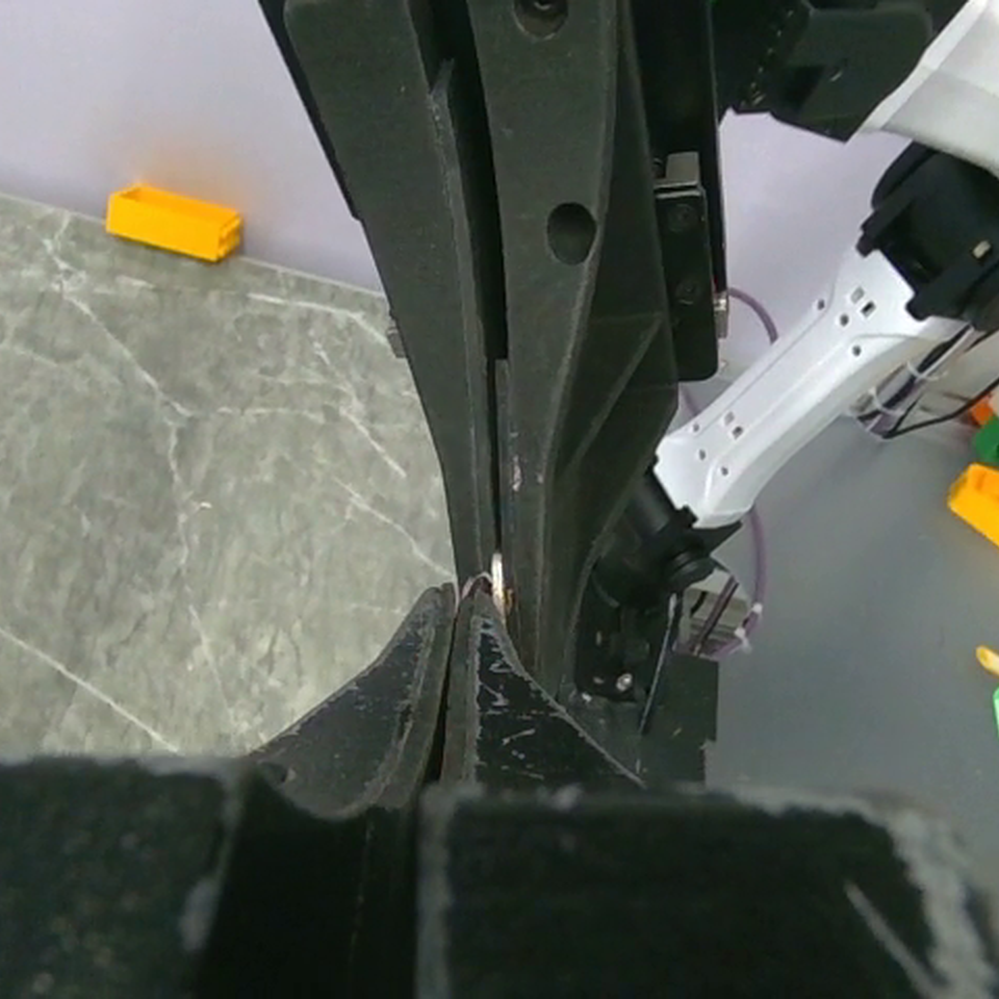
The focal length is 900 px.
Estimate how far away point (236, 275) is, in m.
0.809
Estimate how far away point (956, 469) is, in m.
0.894
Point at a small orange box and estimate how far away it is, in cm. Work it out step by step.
Position in the image: (175, 217)
Endpoints: (107, 204), (241, 240)
Apparent size = √((241 − 107)² + (240 − 204)²) = 139 px
Physical size ≈ 11.6 cm
Distance = focal length × physical size / apparent size = 900 × 11.6 / 139 = 75.1 cm
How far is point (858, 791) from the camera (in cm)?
67.5
